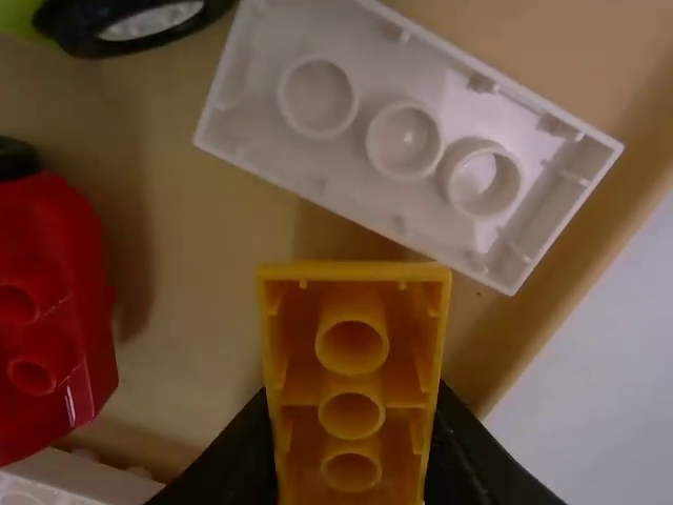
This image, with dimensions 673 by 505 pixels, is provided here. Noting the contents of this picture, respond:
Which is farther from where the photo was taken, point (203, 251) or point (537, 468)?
point (537, 468)

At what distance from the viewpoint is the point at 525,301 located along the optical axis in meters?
0.09

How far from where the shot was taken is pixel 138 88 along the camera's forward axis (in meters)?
0.08

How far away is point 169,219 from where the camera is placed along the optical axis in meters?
0.09

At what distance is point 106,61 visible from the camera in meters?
0.07

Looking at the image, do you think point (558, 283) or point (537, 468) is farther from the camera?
point (537, 468)

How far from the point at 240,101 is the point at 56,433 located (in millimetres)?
76

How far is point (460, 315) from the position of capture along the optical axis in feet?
0.31

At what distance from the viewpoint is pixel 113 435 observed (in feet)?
0.37

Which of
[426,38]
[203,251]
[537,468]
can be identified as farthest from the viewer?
[537,468]

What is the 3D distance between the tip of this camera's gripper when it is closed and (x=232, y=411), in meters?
0.03

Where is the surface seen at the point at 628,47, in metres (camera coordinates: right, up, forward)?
(0.051, 0.038, 0.073)

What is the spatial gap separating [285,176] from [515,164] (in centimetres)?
4.2

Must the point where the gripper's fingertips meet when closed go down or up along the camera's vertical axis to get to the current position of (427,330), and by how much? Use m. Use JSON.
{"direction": "up", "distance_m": 0.021}

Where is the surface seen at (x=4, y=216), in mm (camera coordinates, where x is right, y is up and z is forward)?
(-58, 7, 70)

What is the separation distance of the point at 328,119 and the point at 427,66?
0.02 m

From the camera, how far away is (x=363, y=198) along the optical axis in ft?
0.25

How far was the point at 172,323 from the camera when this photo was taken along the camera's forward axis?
9.8 cm

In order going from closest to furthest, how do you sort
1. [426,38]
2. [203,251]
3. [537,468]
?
[426,38], [203,251], [537,468]

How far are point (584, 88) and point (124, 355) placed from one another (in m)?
0.12

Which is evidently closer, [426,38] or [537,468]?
[426,38]

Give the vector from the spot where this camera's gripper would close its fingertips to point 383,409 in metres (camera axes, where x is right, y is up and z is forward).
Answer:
(0.006, 0.006, -0.020)

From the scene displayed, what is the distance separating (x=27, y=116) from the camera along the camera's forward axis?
0.08m

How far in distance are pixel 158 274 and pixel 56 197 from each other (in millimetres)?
27

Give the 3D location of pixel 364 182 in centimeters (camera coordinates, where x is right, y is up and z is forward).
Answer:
(0.3, 1.4, 7.5)

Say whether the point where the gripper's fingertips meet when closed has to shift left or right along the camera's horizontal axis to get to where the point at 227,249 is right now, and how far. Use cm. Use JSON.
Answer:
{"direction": "left", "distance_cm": 2.6}

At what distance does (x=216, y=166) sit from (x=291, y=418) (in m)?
0.05
